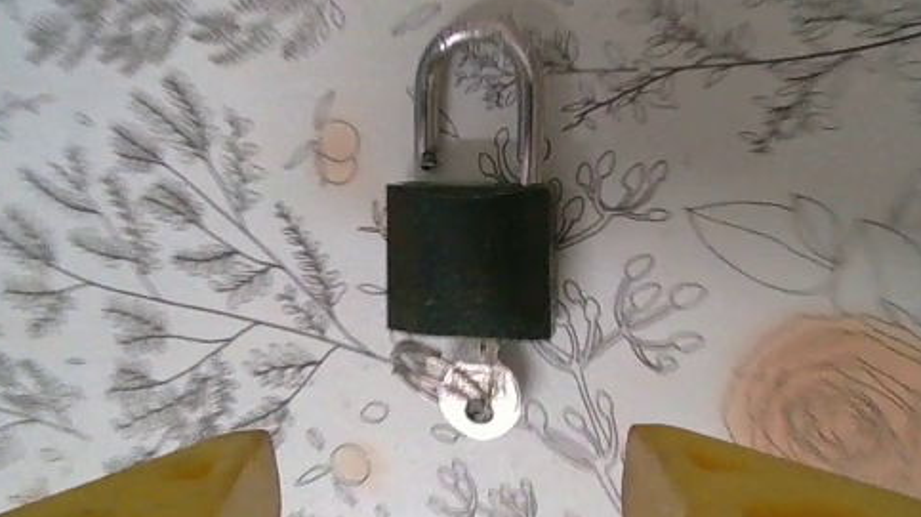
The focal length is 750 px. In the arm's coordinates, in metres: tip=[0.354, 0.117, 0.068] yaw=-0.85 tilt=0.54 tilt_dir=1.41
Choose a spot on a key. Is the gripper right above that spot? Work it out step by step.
Key: at (477, 395)
Spot straight below the gripper: (547, 359)
Error right in the picture ≈ -0.014 m
Error up in the picture ≈ -0.009 m
Picture right, in the arm's axes = (cos(yaw), sin(yaw)) = (cos(-0.85), sin(-0.85)) = (0.660, -0.751)
Picture up, in the arm's axes = (-sin(yaw), cos(yaw)) = (0.751, 0.660)
Move = error right × picture right + error up × picture up = -0.014 × (0.660, -0.751) + (-0.009) × (0.751, 0.660) = (-0.016, 0.005) m
Goal = tip + move = (0.354, 0.117) + (-0.016, 0.005) = (0.338, 0.122) m
Length of the move = √((-0.016)² + 0.005²) = 0.017 m
Lined up (within 0.02 m)? 0.017 < 0.02, so yes
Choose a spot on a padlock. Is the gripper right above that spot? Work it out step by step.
Padlock: at (468, 256)
Spot straight below the gripper: (547, 359)
Error right in the picture ≈ -0.011 m
Error up in the picture ≈ 0.022 m
Picture right, in the arm's axes = (cos(yaw), sin(yaw)) = (cos(-0.85), sin(-0.85)) = (0.660, -0.751)
Picture up, in the arm's axes = (-sin(yaw), cos(yaw)) = (0.751, 0.660)
Move = error right × picture right + error up × picture up = -0.011 × (0.660, -0.751) + 0.022 × (0.751, 0.660) = (0.009, 0.023) m
Goal = tip + move = (0.354, 0.117) + (0.009, 0.023) = (0.363, 0.140) m
Length of the move = √(0.009² + 0.023²) = 0.025 m
Lined up (within 0.02 m)? 0.025 ≥ 0.02, so no
